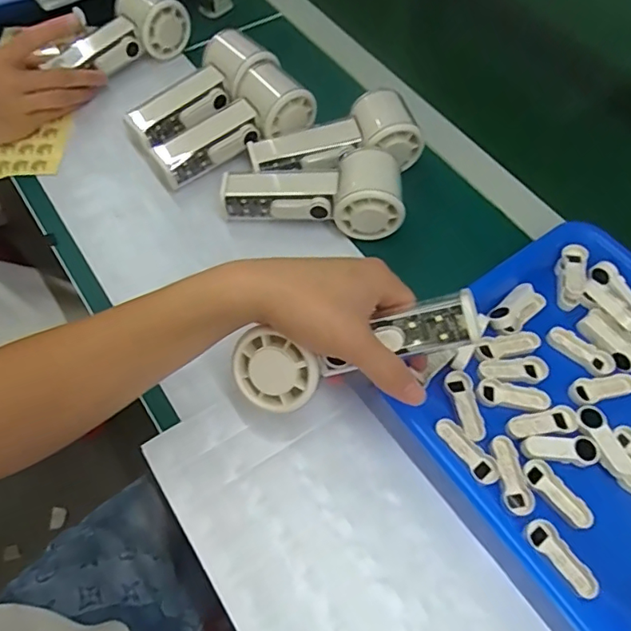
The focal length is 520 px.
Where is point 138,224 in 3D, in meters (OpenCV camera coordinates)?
(-0.157, -0.080, 0.464)

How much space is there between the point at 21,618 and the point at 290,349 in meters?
0.366

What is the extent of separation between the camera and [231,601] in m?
0.317

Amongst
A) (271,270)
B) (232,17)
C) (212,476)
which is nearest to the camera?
(271,270)

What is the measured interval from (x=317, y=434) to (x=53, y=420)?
0.168m

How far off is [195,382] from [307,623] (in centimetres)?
17.4

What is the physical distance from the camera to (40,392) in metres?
0.296

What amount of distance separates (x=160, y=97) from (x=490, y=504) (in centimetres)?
43.2

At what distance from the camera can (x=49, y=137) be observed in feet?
1.636

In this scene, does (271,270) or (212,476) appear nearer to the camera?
(271,270)

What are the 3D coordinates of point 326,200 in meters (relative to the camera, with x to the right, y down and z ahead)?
(0.009, -0.095, 0.433)

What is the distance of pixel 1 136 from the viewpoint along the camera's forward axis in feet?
1.578

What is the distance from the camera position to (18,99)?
47.3 centimetres

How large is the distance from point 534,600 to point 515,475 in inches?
2.88

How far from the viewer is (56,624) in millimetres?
455

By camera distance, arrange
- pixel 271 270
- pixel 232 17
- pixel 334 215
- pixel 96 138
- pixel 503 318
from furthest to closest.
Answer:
pixel 232 17 > pixel 96 138 > pixel 334 215 > pixel 503 318 > pixel 271 270

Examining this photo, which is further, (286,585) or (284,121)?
(284,121)

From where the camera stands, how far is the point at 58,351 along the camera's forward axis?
29.6 cm

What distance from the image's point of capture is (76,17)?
0.454 m

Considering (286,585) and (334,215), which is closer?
(286,585)

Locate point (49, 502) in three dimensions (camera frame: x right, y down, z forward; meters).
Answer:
(-0.494, 0.346, 0.972)

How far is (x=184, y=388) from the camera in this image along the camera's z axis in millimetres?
381

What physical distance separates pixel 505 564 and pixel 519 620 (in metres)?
0.031
